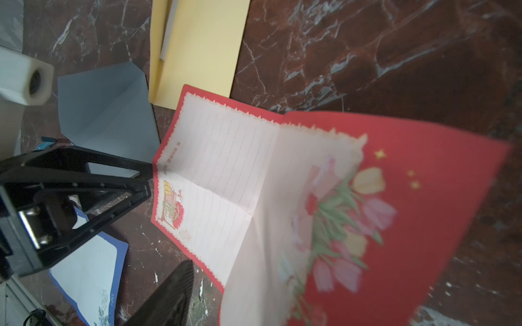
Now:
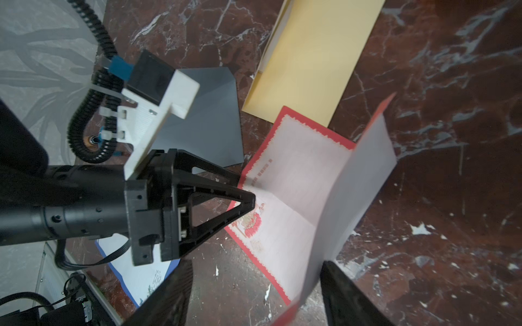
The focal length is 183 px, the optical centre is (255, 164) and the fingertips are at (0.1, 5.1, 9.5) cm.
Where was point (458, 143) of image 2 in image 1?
[338, 95]
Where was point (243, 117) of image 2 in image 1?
[156, 112]
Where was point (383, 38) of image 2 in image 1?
[262, 1]
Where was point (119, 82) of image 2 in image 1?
out of view
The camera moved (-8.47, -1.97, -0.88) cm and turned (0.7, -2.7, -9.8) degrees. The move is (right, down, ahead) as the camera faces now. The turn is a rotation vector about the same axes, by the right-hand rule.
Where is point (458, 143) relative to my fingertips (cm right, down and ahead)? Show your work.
Match in image 1: (338, 95)
Lens distortion: small
With the camera's turn undone = (338, 95) rotated by (-0.7, 2.7, 9.8) degrees = (359, 112)
Shift in x = 359 - 458 = -99 px
Pixels from centre = 359 - 255 = 104 px
Depth = (focal length · move right - pixels from centre · move ahead) / shift = (183 · (-8.47) - 104 · (-0.88)) / (-99) = (-1550.01 - (-91.52)) / (-99) = -1458.49 / (-99) = 14.7 cm
Right of the camera = (x - centre x) · depth / focal length = (458 - 255) · 14.7 / 183 = 16.3 cm
Down from the camera = (y - centre y) · depth / focal length = (143 - 164) · 14.7 / 183 = -1.7 cm
Offset = (right, down, depth) - fingertips = (16.3, -1.7, 14.7) - (0.1, 5.1, 9.5) = (16.2, -6.8, 5.2) cm
Between the fingers? no
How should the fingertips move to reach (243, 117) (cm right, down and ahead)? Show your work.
Match in image 1: (156, 112)
Lens distortion: small
With the camera's turn undone = (156, 112) rotated by (-0.7, 2.7, 9.8) degrees = (177, 101)
Shift in x = 177 - 243 = -66 px
Pixels from centre = 177 - 255 = -78 px
Depth = (focal length · move right - pixels from centre · move ahead) / shift = (183 · (-8.47) - (-78) · (-0.88)) / (-66) = (-1550.01 - 68.64) / (-66) = -1618.65 / (-66) = 24.5 cm
Right of the camera ≈ -1.7 cm
Down from the camera ≈ -5.8 cm
Offset = (right, down, depth) - fingertips = (-1.7, -5.8, 24.5) - (0.1, 5.1, 9.5) = (-1.8, -10.9, 15.0) cm
Between the fingers? no
